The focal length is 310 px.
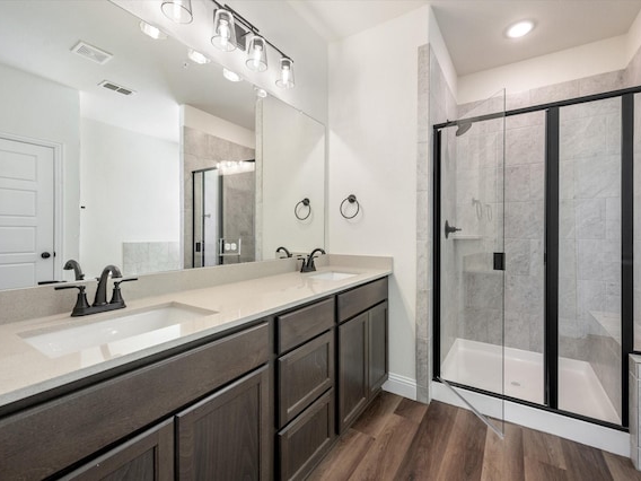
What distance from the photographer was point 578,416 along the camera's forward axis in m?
1.70

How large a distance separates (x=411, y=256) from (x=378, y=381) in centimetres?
85

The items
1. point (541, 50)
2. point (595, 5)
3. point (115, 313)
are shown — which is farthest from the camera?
point (541, 50)

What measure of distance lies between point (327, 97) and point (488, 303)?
1.97m

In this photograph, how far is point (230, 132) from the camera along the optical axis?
5.99 ft

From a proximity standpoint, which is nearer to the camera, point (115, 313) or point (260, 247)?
point (115, 313)

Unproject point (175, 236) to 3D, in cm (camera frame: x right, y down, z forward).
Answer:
(-71, -2, 154)

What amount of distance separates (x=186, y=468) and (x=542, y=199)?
298cm

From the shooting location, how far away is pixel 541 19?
216 centimetres

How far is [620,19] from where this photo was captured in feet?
7.03

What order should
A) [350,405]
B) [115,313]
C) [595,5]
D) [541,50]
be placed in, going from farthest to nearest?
1. [541,50]
2. [595,5]
3. [350,405]
4. [115,313]

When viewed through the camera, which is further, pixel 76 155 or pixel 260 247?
pixel 260 247

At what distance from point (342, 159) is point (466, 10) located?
51.3 inches

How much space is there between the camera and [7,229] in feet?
3.44

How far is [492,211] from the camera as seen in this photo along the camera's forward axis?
188cm

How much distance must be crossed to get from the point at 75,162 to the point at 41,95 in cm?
23

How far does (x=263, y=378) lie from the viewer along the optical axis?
1142 millimetres

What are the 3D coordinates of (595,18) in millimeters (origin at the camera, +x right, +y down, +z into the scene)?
(1967, -1586, 2138)

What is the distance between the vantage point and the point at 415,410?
1.98 metres

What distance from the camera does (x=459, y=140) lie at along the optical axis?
204 centimetres

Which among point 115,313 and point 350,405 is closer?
point 115,313

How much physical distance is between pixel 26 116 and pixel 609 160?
304 cm

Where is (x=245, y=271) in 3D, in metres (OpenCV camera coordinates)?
(-0.45, 0.19, 1.88)
